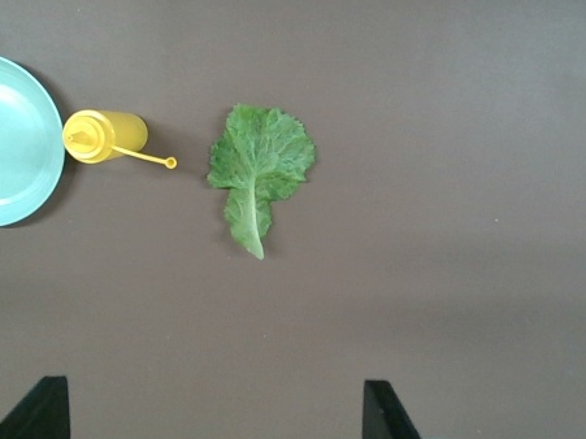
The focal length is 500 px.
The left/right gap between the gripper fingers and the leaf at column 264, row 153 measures 2.6 cm right.
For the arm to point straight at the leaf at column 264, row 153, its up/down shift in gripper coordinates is 7.4 cm up.
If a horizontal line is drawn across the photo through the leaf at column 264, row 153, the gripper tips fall below it.
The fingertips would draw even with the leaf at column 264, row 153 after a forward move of 42.0 cm.
